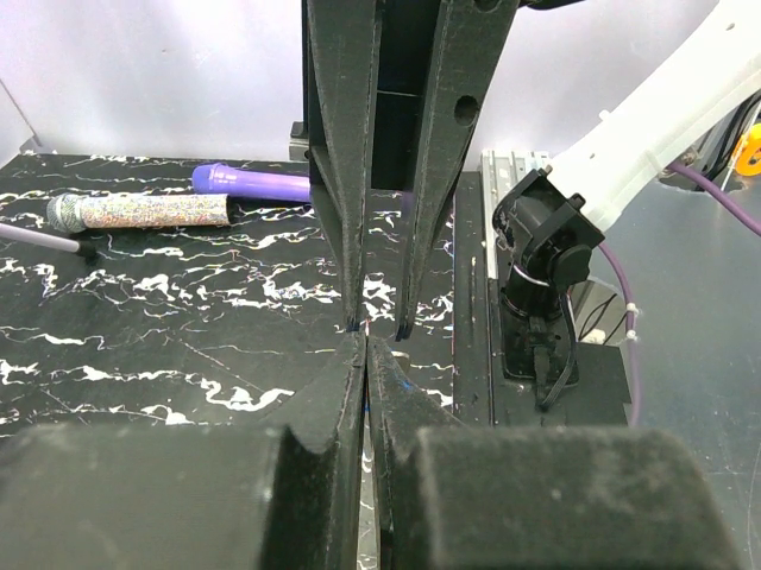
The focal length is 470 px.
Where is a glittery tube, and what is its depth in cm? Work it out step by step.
Pixel: (136, 210)
Edges: (77, 211), (227, 211)
Size in the image = 227 - 77 = 150 px
True size: about 18.9 cm
Depth = focal length * true size / size in the image = 470 * 18.9 / 150 = 59.2 cm
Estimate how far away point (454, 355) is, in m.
0.470
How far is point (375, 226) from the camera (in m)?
0.602
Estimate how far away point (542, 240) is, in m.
0.392
